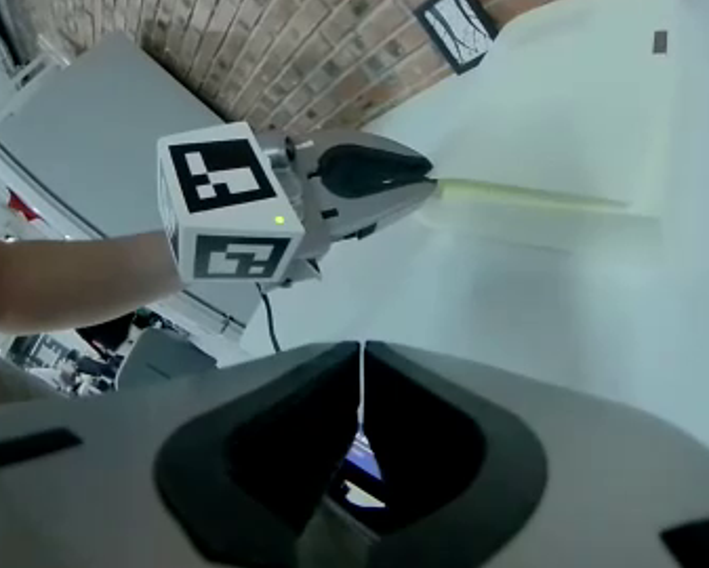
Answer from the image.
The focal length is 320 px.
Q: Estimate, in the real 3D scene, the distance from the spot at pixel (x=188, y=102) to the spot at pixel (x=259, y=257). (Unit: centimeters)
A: 94.0
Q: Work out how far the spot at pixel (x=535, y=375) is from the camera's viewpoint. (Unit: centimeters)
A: 20.1
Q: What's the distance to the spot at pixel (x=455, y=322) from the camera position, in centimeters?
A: 27.3
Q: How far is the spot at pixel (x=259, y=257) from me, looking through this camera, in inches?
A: 7.3
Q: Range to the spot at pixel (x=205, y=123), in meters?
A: 0.849
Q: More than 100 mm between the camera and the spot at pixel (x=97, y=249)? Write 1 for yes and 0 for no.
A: 1
